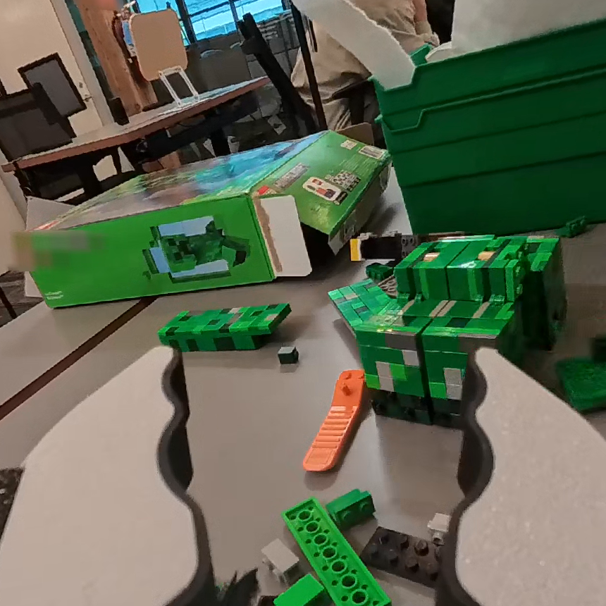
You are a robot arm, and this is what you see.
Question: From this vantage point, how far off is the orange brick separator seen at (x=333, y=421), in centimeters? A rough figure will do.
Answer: ~27 cm

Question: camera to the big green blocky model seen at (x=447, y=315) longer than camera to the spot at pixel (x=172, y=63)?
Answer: Nope

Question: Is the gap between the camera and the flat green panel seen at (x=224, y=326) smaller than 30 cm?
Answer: Nope

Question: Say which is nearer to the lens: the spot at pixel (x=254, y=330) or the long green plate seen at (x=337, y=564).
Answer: The long green plate seen at (x=337, y=564)

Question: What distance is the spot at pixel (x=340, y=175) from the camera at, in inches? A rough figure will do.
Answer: ~21 in

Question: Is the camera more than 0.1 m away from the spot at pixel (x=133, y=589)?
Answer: Nope

